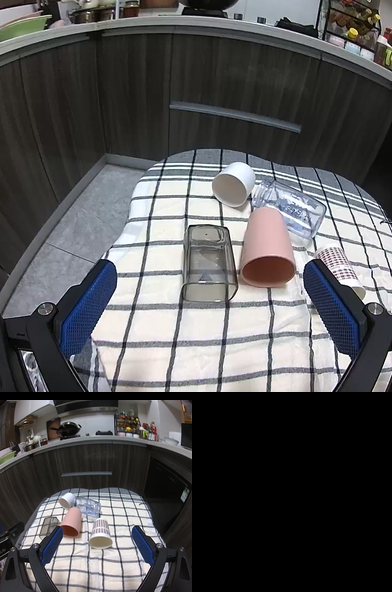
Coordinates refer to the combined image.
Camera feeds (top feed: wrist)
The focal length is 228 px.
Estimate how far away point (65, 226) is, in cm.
90.7
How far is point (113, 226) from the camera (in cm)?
95.5
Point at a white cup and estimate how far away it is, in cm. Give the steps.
Position in the image: (234, 184)
Edge pixels: (219, 201), (251, 168)
Apparent span = √((251 - 219)² + (201 - 168)²) = 46 px
Actual span ≈ 8.3 cm
Distance from the camera = focal length · actual span / apparent span = 228 · 8.3 / 46 = 41.1 cm
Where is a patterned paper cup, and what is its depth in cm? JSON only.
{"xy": [340, 270], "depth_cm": 26.0}
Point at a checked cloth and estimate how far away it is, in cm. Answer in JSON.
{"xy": [198, 345], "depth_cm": 23.0}
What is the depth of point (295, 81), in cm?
78.3
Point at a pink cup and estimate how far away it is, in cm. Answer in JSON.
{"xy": [268, 251], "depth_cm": 26.5}
